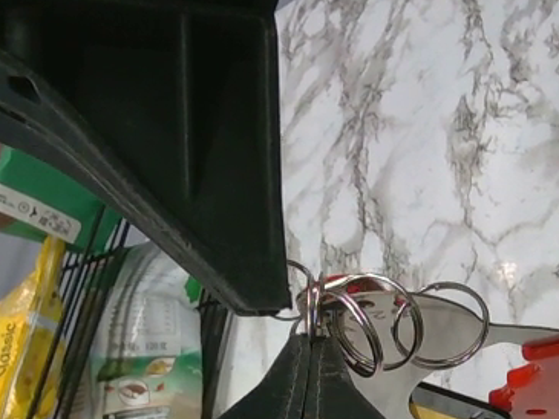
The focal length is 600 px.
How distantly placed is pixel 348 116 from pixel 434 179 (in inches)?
6.39

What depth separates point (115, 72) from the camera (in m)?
0.166

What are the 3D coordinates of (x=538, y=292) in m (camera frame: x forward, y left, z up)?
(0.383, -0.173, -0.055)

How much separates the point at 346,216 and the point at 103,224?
219 mm

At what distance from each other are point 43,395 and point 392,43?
472 mm

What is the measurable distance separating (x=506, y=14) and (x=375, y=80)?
14.6 cm

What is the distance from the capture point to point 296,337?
0.143 meters

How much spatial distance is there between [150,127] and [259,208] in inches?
1.37

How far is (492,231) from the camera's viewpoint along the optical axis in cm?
43.4

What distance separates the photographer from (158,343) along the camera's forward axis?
551 millimetres

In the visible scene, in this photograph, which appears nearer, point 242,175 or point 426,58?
point 242,175

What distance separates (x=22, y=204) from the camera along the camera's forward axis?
50.3cm

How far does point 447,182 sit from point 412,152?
60 mm

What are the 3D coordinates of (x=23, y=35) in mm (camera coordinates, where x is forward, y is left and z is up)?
(154, 60, 41)

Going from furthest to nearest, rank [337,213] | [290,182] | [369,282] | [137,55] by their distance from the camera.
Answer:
[290,182], [337,213], [137,55], [369,282]

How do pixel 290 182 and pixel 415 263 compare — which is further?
pixel 290 182

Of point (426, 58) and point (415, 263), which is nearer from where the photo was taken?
point (415, 263)

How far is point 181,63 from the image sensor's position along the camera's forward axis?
0.543 feet

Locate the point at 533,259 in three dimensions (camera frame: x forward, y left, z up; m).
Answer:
(0.398, -0.175, -0.034)

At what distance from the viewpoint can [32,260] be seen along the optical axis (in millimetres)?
733

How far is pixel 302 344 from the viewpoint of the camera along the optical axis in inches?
5.33

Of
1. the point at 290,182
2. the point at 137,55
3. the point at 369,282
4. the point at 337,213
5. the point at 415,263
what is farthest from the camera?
the point at 290,182

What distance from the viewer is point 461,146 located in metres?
0.498
